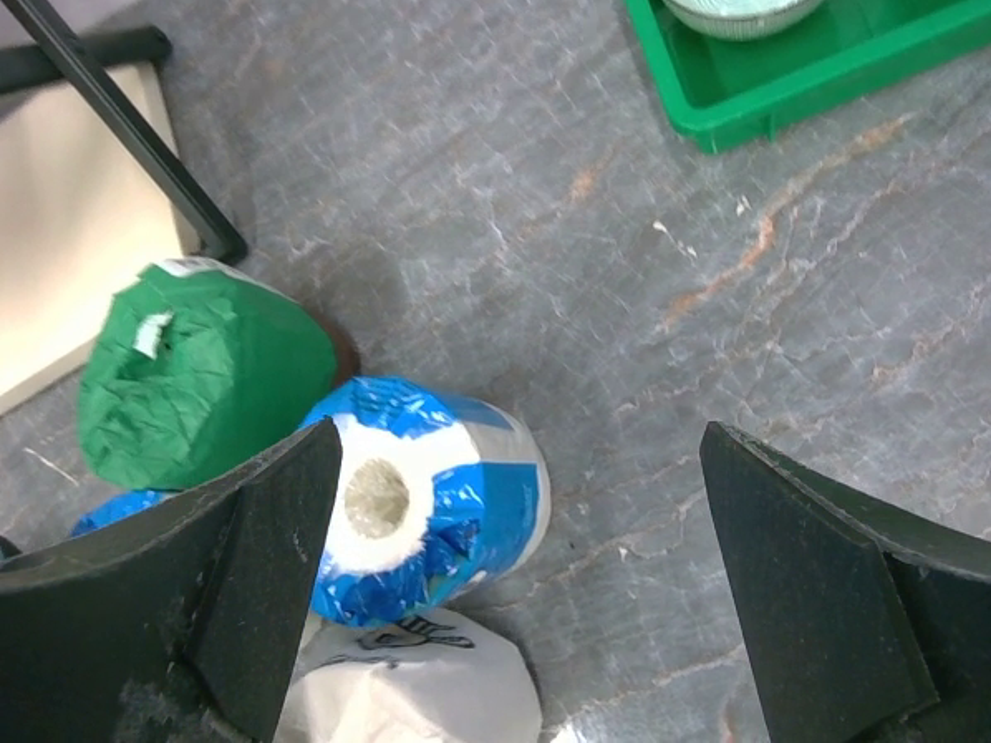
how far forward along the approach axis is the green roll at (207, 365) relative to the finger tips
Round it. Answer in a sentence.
The remaining forward travel before the fingers are even with the green roll at (207, 365) is 12 cm.
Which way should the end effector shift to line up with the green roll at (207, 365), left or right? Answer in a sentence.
The green roll at (207, 365) lies to the gripper's left.
